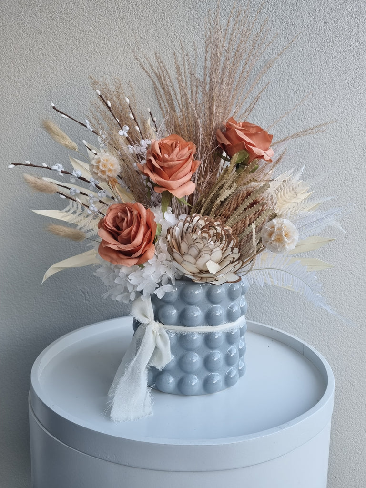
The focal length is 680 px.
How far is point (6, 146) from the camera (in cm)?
108.5
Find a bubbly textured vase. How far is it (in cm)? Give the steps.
Position in the image: (199, 347)
Edges: (190, 394), (211, 284)
Size in the image = √((211 - 190)² + (394 - 284)²) = 112 px
Physical size ≈ 14.2 cm
Distance = focal length · physical size / size in the image = 680 · 14.2 / 112 = 86.2 cm
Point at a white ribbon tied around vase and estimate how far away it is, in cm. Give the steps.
Position in the image: (144, 358)
Edges: (110, 419), (169, 326)
Size in the image = √((169 - 110)² + (419 - 326)²) = 110 px
Physical size ≈ 13.4 cm
Distance = focal length · physical size / size in the image = 680 · 13.4 / 110 = 82.8 cm
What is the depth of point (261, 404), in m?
0.849
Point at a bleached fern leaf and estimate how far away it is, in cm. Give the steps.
Position in the image: (287, 277)
Edges: (255, 264), (327, 306)
Size in the image = √((327 - 255)² + (306 - 264)²) = 83 px
Physical size ≈ 10.3 cm
Distance = focal length · physical size / size in the image = 680 · 10.3 / 83 = 84.4 cm
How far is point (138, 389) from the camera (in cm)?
81.5
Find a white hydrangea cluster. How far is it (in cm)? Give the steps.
Position in the image: (145, 274)
Edges: (115, 299), (184, 216)
Size in the image = √((184 - 115)² + (299 - 216)²) = 108 px
Physical size ≈ 13.2 cm
Distance = focal length · physical size / size in the image = 680 · 13.2 / 108 = 83.1 cm
